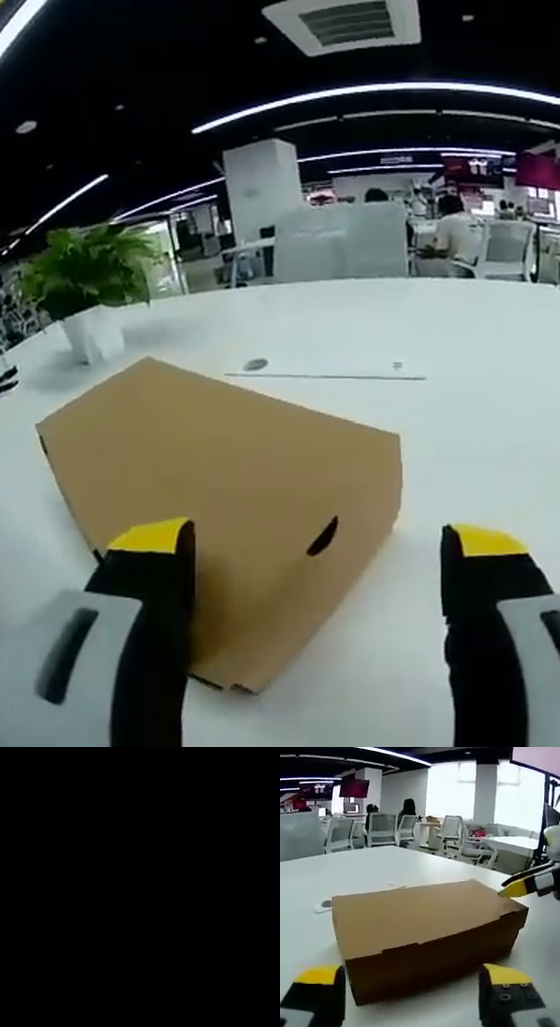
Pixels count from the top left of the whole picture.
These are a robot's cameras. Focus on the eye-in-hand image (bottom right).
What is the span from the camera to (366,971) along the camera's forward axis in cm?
19.0

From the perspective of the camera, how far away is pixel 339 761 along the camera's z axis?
450.8cm

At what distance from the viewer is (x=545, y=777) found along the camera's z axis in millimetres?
772

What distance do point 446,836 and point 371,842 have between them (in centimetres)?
186.5

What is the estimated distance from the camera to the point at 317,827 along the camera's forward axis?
3.104 ft

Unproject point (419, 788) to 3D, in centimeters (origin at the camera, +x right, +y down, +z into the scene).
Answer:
(0.5, -294.3, 541.4)

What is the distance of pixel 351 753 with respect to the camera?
13.482 feet

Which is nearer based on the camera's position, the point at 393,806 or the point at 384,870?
the point at 384,870

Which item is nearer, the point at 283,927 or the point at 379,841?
the point at 283,927

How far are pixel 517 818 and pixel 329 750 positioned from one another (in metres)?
4.940

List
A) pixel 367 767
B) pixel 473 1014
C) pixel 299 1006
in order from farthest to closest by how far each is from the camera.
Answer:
pixel 367 767, pixel 473 1014, pixel 299 1006

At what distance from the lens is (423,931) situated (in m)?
0.232

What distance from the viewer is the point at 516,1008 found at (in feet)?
0.212

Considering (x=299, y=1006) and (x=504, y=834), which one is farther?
(x=504, y=834)

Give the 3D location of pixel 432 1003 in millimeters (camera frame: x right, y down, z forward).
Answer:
(19, 153, 225)

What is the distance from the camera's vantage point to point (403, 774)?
559.6cm

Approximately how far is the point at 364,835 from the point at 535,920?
2.921m

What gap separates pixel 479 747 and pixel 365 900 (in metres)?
4.884

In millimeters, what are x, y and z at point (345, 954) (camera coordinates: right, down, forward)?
(-73, 67, 178)

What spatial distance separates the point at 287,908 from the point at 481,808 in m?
5.114

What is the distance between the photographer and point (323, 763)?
176.52 inches

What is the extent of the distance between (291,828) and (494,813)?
15.437 feet

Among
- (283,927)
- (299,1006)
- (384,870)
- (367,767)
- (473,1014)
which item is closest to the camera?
(299,1006)
